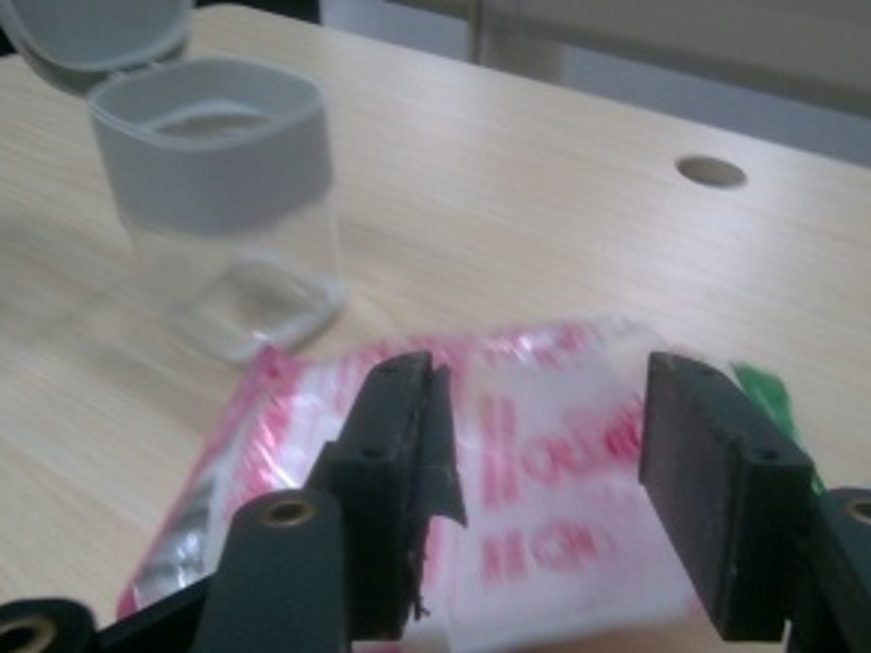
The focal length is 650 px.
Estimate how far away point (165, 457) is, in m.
0.245
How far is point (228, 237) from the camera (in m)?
0.238
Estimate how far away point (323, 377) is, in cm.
19.8
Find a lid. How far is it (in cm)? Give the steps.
Pixel: (82, 40)
Endpoints: (16, 47), (183, 47)
Apparent size = 183 - 16 = 167 px
True size ≈ 6.2 cm
Depth = focal length × true size / apparent size = 650 × 6.2 / 167 = 24.1 cm
